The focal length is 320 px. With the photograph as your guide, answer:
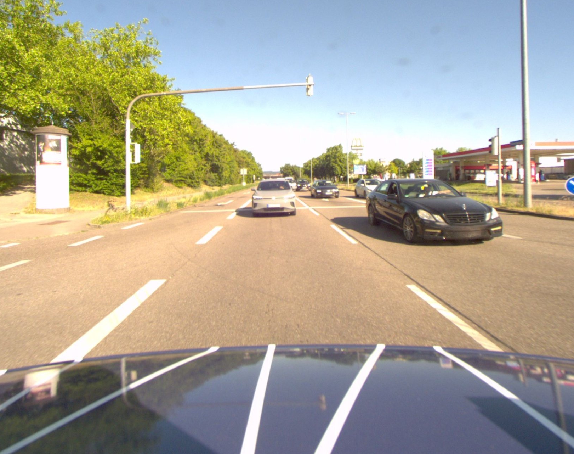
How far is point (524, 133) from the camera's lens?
12563 mm

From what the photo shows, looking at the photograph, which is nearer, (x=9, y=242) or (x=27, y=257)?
(x=27, y=257)

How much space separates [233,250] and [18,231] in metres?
8.71

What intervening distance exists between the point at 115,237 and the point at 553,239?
1214 centimetres

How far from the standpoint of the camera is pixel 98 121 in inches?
825

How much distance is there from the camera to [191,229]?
1130 cm

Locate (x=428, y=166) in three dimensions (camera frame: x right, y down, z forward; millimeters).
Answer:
(24617, -10847, 56852)

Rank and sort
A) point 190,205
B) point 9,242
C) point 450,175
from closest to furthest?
point 9,242, point 190,205, point 450,175

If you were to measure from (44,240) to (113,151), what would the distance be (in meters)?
12.2

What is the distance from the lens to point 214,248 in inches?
321

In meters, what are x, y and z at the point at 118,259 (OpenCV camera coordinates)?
(-3.79, 0.71, 7.19)

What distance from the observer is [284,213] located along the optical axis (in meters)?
15.8

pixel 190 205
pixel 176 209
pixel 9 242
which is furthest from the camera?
pixel 190 205

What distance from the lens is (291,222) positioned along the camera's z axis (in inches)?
489

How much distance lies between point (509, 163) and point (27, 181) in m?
89.5

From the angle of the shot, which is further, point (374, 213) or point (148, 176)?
point (148, 176)

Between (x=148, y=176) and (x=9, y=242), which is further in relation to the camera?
(x=148, y=176)

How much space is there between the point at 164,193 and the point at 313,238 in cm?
2416

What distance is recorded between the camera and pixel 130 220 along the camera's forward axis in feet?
42.2

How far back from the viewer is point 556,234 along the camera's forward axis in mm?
9014

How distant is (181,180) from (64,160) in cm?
2887

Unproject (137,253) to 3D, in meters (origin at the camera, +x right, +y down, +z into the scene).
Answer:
(-3.66, 0.62, 7.86)

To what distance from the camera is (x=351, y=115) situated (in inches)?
1663
